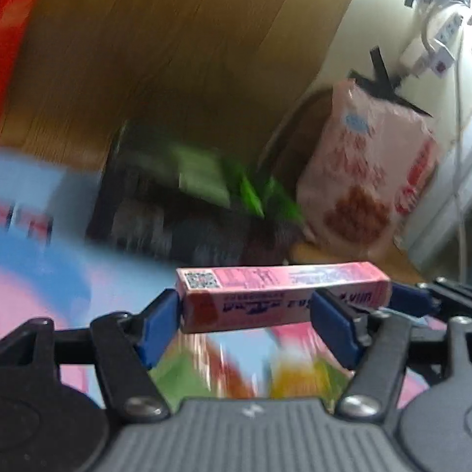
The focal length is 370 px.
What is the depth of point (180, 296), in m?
0.132
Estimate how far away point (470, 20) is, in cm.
42.6
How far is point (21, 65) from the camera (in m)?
0.335
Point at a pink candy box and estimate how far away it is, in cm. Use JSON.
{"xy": [227, 298], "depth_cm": 13.5}
